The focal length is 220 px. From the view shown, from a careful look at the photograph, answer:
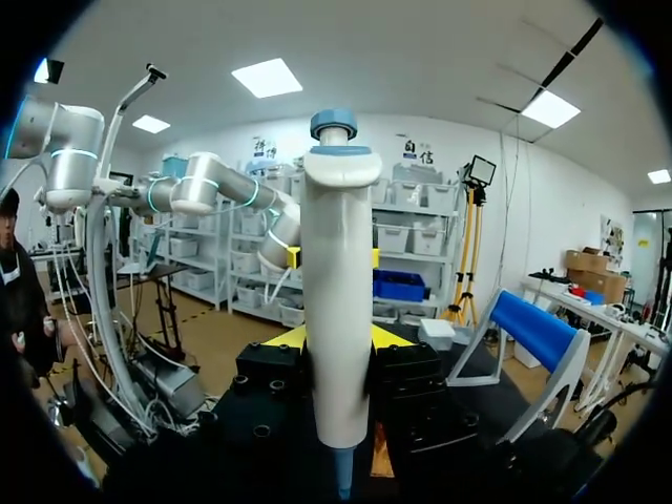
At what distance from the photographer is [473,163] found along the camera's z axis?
4.769 feet

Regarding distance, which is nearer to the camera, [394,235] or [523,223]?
[394,235]

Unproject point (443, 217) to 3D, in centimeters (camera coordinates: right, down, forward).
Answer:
(110.5, -29.9, 218.8)

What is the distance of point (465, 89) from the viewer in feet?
5.03

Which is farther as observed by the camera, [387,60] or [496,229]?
[496,229]

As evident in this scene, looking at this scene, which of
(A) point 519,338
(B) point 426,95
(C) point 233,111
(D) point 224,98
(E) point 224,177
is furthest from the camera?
(C) point 233,111

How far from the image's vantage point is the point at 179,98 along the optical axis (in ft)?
5.80

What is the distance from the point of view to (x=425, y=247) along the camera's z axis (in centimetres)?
183.5

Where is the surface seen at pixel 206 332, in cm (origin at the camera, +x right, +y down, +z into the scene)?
(-134.4, 86.7, 180.1)

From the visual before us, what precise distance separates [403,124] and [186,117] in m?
3.12

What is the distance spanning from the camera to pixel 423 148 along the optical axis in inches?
91.40

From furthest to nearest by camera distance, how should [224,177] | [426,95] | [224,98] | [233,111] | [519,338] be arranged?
1. [233,111]
2. [224,98]
3. [426,95]
4. [224,177]
5. [519,338]

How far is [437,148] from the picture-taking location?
2.29 m

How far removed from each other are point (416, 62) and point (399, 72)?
0.762 feet

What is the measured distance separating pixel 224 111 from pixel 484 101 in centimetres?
327.6

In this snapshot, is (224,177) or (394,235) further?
(394,235)

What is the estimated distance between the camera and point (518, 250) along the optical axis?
2133 mm

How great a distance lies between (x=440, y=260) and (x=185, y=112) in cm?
376.0

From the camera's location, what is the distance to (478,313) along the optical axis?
89.05 inches

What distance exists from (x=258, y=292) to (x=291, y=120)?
2278 mm

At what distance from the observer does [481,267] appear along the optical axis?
223.9cm

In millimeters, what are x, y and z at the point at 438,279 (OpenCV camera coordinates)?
(1115, 388, 2337)

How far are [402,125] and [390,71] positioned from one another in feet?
2.80
